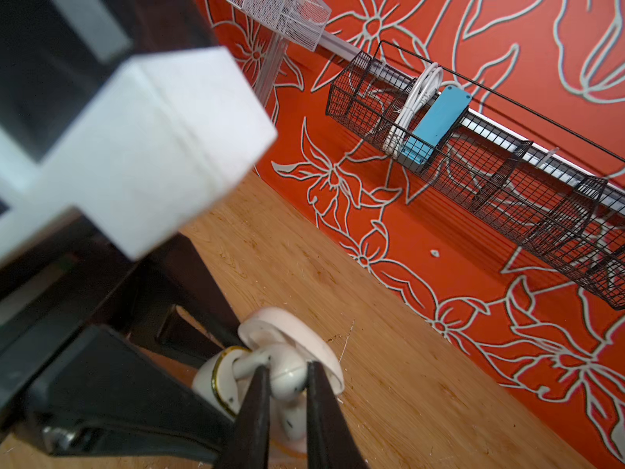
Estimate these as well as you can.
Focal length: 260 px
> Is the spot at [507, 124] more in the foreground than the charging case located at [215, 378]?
No.
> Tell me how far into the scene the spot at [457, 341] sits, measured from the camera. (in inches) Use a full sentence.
The range from the camera to the spot at [457, 341] is 27.4 in.
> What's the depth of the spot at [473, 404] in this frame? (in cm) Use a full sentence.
The distance between the lens and the spot at [473, 404] is 54.5 cm.
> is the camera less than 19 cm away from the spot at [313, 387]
Yes.
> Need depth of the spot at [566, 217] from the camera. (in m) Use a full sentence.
Measured from the camera, the spot at [566, 217] is 0.530 m away.
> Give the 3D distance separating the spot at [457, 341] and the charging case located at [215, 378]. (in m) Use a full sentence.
From the spot at [457, 341] to the charging case located at [215, 378] it is 0.745 m.
